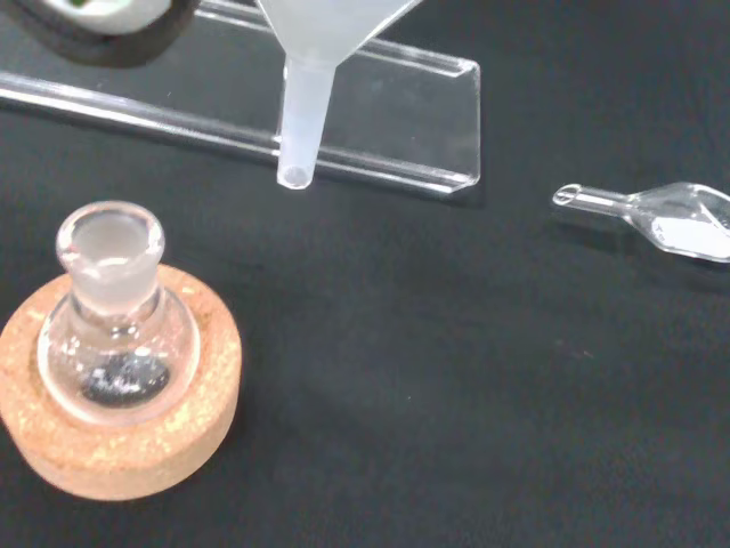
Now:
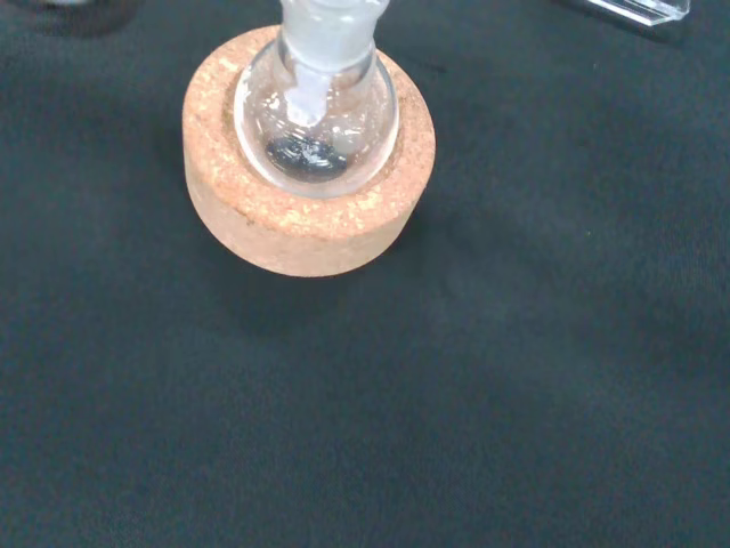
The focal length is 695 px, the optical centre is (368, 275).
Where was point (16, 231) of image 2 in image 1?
out of view
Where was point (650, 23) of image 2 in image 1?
[449, 190]
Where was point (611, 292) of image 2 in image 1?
[435, 453]
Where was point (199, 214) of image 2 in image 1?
[22, 454]
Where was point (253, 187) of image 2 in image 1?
[60, 431]
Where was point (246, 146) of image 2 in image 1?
[55, 390]
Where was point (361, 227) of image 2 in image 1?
[168, 451]
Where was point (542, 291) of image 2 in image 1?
[369, 465]
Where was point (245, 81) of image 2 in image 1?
[46, 333]
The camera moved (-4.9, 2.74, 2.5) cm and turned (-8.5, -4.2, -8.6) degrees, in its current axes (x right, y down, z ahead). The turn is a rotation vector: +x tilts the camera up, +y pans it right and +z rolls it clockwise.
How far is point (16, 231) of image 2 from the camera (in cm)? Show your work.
Match in image 1: out of view, so can't triangulate
Depth ≈ 21.1 cm
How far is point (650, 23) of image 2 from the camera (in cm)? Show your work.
Match in image 1: (449, 190)
Lens distortion: small
Corrected for the turn = (449, 190) rotated by (8.5, 4.2, 8.6) degrees = (524, 99)
Shift in x = 524 - 650 = -126 px
Pixels from centre = 524 - 368 = 156 px
Depth = (focal length * move right - pixels from centre * move ahead) / shift = (695 * (-4.9) - 156 * 2.5) / (-126) = (-3405.5 - 390) / (-126) = -3795.5 / (-126) = 30.1 cm
